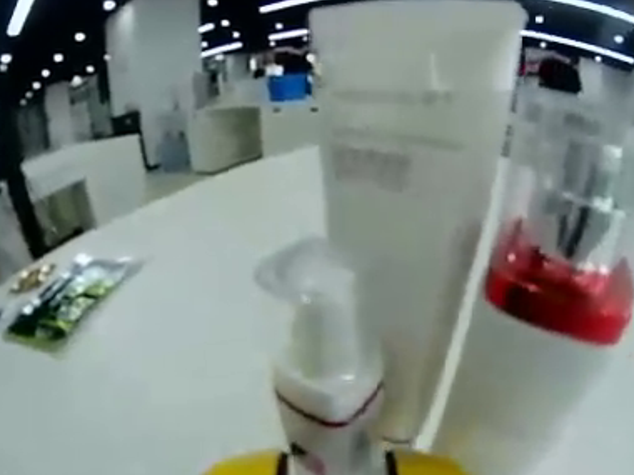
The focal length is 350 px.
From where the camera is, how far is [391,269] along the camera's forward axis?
99 mm

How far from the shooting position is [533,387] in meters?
0.068

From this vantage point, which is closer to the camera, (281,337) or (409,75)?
(409,75)

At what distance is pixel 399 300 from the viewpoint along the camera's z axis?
101 millimetres

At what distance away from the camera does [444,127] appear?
0.077 meters

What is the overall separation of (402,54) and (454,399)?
0.098m

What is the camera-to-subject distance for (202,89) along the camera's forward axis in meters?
3.585

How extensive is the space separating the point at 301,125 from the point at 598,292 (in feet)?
9.245

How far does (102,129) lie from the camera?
14.273 ft

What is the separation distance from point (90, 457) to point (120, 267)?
0.245 metres

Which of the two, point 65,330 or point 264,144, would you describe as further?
point 264,144

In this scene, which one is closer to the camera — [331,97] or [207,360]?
[331,97]

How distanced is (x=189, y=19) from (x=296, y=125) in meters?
2.949

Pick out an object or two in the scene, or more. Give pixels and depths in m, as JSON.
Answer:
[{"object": "small pump bottle", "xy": [326, 387], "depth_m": 0.081}, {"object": "tall white tube", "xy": [411, 185], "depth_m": 0.087}]

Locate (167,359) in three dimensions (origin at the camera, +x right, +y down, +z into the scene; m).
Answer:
(-0.110, 0.084, 0.227)

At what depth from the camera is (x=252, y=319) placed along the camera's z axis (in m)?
0.266

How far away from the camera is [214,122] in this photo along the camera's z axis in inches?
137.46

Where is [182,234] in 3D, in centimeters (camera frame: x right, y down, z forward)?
(-17.2, -0.9, 42.9)
